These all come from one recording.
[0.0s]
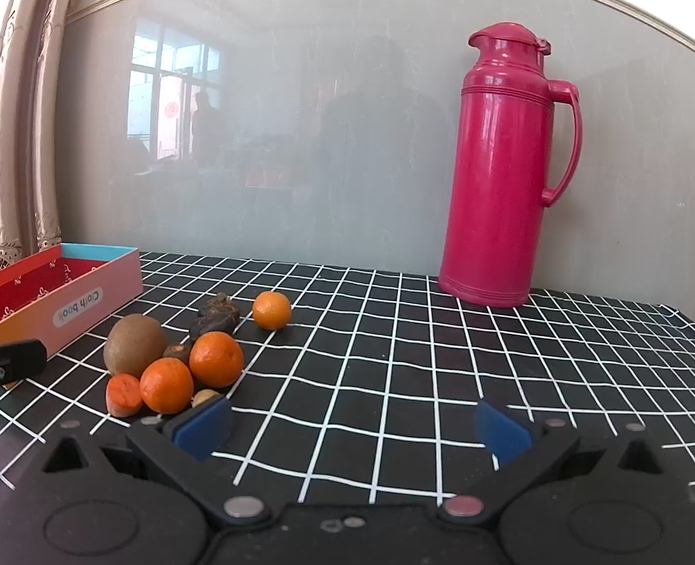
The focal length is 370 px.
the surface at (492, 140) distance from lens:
42.1 cm.
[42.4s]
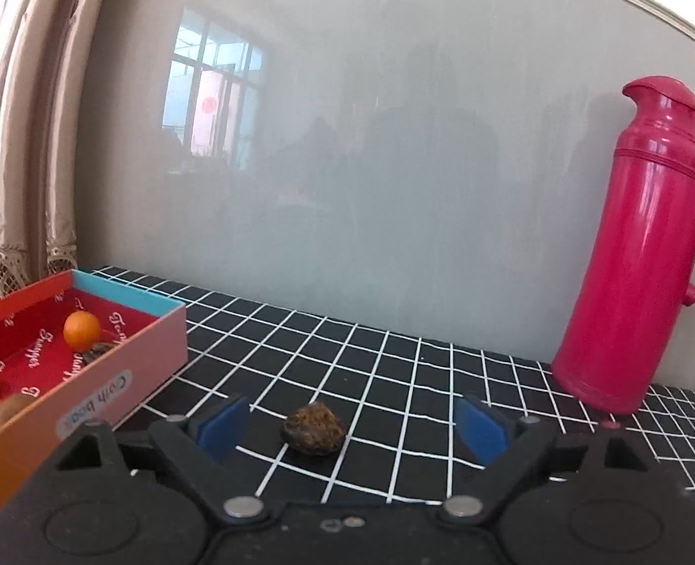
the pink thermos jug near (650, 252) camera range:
29.2 cm.
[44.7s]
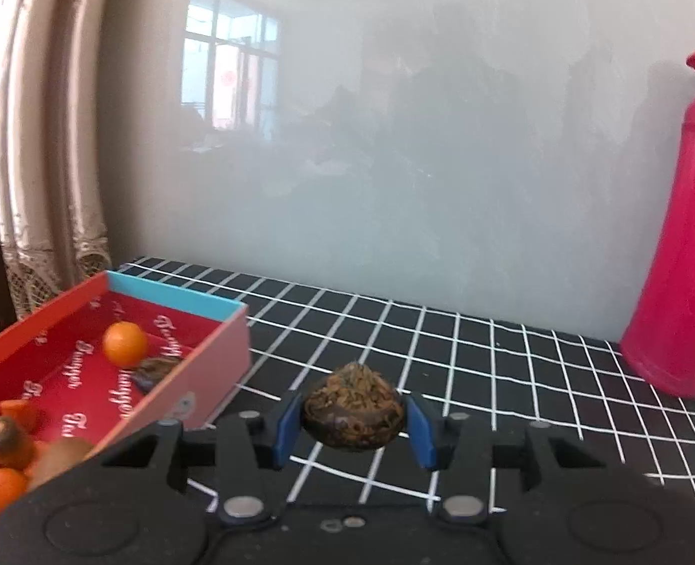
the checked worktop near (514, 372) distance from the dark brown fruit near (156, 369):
30.6 cm.
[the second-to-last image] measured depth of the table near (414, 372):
37.0 cm.
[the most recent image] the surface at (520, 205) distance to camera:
38.6 cm.
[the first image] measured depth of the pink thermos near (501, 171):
42.5 cm.
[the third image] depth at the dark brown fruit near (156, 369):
23.6 cm.
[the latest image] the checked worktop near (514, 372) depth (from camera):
31.8 cm.
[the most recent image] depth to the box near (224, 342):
24.8 cm.
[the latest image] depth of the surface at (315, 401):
11.3 cm.
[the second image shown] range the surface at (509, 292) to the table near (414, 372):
17.5 cm.
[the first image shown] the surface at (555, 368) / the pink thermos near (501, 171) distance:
24.6 cm.
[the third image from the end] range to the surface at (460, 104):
46.1 cm.
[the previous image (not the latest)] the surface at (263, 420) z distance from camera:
26.8 cm.
